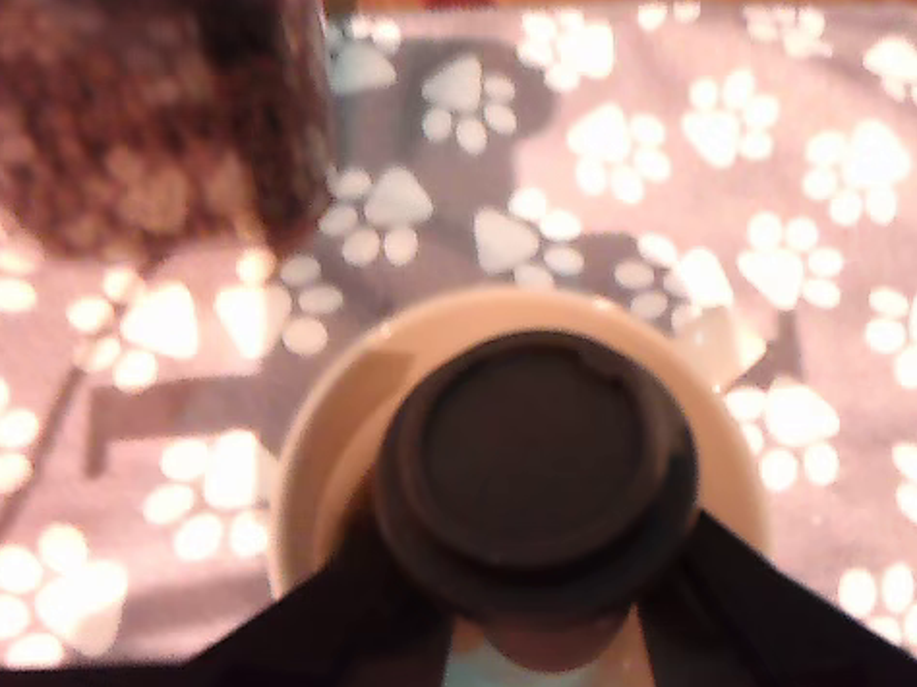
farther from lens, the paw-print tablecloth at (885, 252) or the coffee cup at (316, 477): the paw-print tablecloth
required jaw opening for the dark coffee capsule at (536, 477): 31 mm
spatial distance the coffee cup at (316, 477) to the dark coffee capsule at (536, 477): 77 mm
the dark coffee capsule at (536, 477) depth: 87 mm
